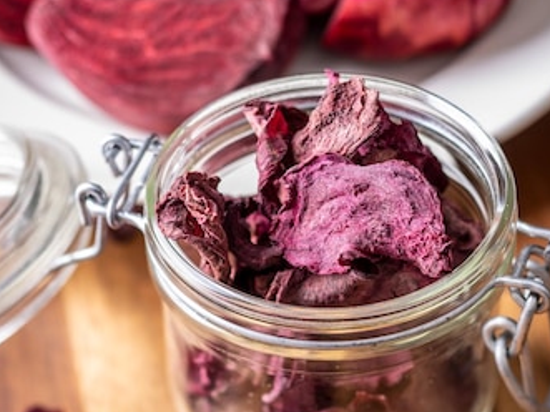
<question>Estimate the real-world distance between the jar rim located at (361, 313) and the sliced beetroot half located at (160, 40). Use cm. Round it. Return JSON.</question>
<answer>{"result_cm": 16}</answer>
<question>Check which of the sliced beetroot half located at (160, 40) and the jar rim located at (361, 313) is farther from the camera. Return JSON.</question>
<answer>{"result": "sliced beetroot half"}</answer>
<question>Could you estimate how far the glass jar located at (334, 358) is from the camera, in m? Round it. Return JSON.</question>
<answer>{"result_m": 0.48}</answer>
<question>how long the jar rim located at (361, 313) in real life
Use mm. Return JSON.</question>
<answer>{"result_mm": 81}</answer>
